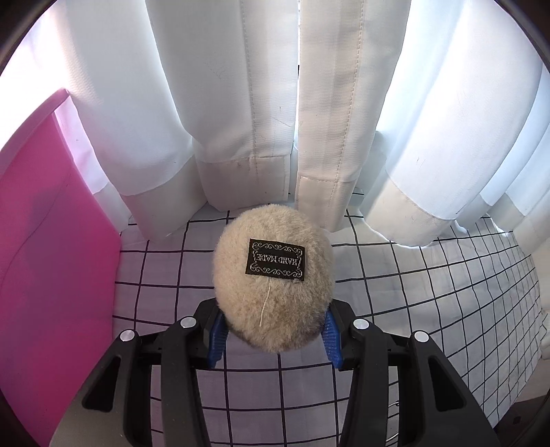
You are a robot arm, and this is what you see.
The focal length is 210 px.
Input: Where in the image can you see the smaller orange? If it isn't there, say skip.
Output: skip
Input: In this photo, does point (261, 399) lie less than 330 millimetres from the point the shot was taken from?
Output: yes
